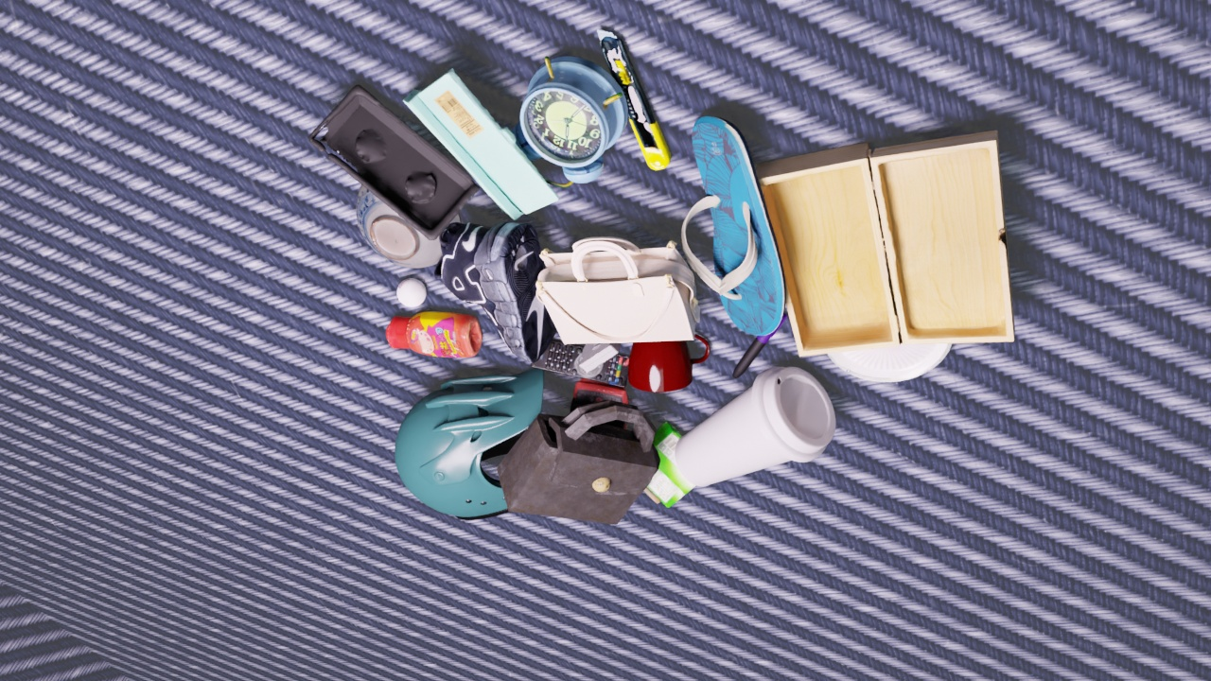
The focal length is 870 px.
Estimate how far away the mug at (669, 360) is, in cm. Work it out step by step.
Opposite edges: (627, 366), (709, 354)
Actual size across the view ~ 11.1 cm
Size in pixels = sqrt((709 - 627)**2 + (366 - 354)**2) = 83 px
Depth = focal length * actual size / size in pixels = 870 * 11.1 / 83 = 116.3 cm
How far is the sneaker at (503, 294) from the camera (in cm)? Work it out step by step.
Opposite edges: (527, 222), (527, 363)
Actual size across the view ~ 18.5 cm
Size in pixels = 363 - 222 = 141 px
Depth = focal length * actual size / size in pixels = 870 * 18.5 / 141 = 114.1 cm
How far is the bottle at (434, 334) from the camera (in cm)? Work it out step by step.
Opposite edges: (386, 331), (482, 336)
Actual size across the view ~ 13.9 cm
Size in pixels = sqrt((482 - 386)**2 + (336 - 331)**2) = 96 px
Depth = focal length * actual size / size in pixels = 870 * 13.9 / 96 = 126.0 cm
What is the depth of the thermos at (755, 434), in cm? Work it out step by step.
Opposite edges: (674, 450), (835, 412)
Actual size across the view ~ 22.8 cm
Size in pixels = sqrt((835 - 674)**2 + (450 - 412)**2) = 165 px
Depth = focal length * actual size / size in pixels = 870 * 22.8 / 165 = 120.2 cm
